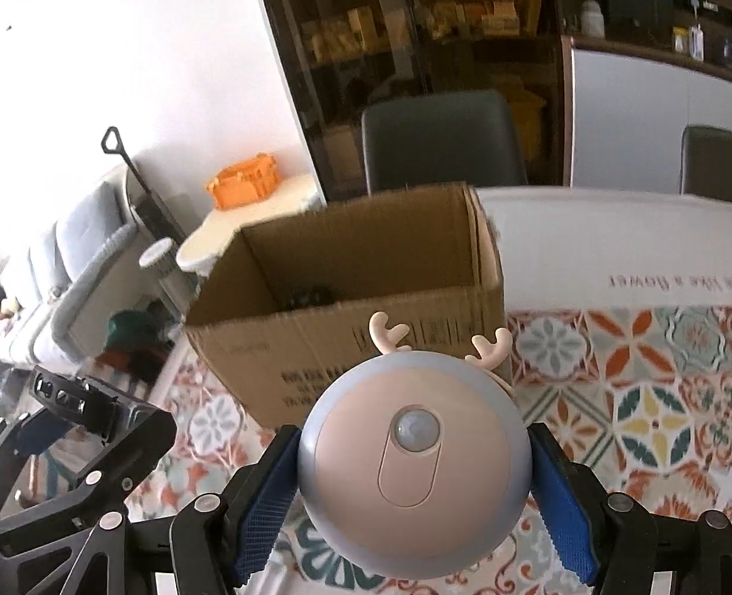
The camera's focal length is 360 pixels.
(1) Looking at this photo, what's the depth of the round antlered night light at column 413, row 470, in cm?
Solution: about 8.6 cm
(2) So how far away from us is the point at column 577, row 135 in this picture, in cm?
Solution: about 83.9 cm
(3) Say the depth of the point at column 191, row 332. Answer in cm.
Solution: about 24.5 cm
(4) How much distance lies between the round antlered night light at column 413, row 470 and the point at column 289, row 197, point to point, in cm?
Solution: about 145.3 cm
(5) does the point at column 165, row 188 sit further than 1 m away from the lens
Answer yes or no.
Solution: yes
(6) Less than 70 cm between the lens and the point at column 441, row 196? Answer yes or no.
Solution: yes
